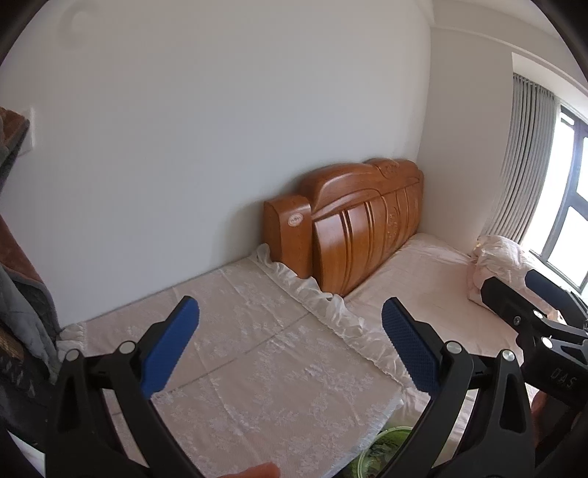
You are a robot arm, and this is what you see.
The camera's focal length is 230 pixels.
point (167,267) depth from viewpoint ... 56cm
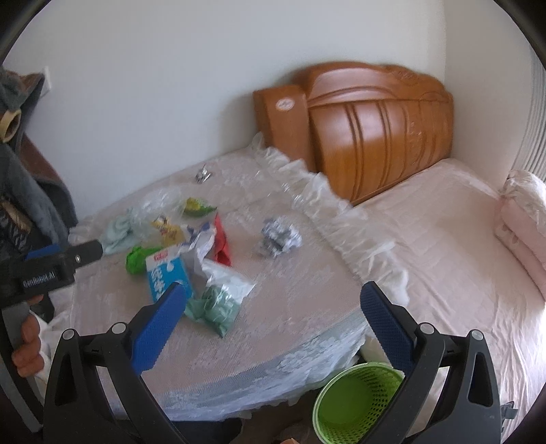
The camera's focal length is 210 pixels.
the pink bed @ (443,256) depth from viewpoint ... 62cm
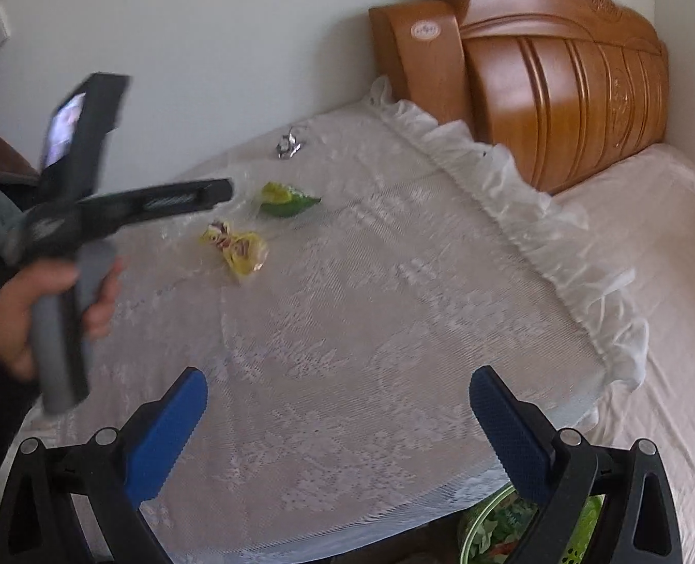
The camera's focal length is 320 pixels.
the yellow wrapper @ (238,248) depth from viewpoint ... 31cm
